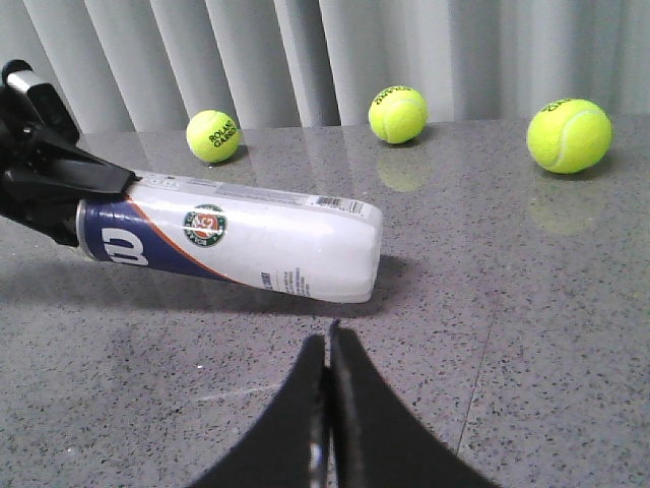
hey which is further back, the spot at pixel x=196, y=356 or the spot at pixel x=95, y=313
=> The spot at pixel x=95, y=313
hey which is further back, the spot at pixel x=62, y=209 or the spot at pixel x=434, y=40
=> The spot at pixel x=434, y=40
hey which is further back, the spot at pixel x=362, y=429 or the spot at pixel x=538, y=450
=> The spot at pixel x=538, y=450
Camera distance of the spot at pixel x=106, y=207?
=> 13.1 inches
